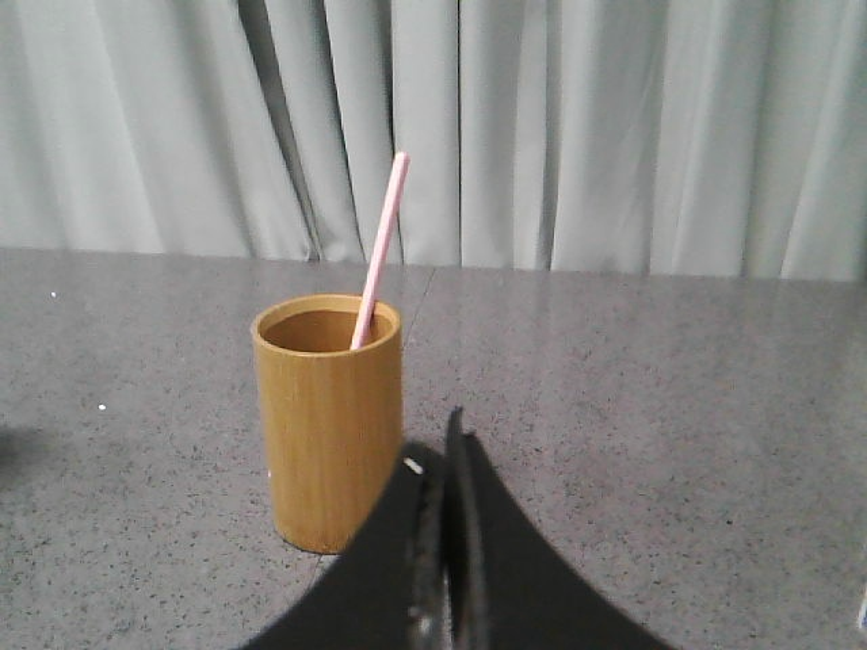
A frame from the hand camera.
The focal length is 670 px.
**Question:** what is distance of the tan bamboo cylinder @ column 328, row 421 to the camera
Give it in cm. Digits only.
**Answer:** 34.7

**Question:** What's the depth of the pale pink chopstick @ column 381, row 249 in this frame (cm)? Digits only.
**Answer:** 37.5

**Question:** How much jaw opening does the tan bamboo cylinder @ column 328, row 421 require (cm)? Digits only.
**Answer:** 7.6

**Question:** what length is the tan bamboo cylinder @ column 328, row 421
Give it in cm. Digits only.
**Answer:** 14.9

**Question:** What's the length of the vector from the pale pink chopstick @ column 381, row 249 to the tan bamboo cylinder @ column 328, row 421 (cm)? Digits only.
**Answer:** 9.9

